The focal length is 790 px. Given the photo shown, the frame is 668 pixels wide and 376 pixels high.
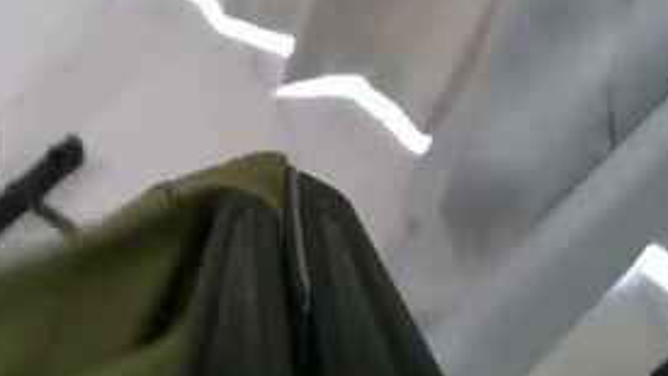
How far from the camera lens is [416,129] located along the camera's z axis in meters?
1.378

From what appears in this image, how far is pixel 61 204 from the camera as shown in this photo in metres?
1.097

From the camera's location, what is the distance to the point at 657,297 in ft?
4.324

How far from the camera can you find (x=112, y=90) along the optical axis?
4.148ft

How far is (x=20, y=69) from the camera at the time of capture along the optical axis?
1238mm

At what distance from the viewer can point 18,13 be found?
131.0cm

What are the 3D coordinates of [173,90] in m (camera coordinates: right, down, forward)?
(-0.272, -0.162, 1.300)

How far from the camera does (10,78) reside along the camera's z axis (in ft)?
3.997

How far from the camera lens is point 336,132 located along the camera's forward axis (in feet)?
4.394

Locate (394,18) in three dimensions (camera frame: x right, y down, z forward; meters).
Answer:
(0.090, -0.272, 1.304)

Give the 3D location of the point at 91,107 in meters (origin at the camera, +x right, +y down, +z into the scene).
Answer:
(-0.394, -0.129, 1.229)

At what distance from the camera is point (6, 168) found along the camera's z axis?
1.111 metres
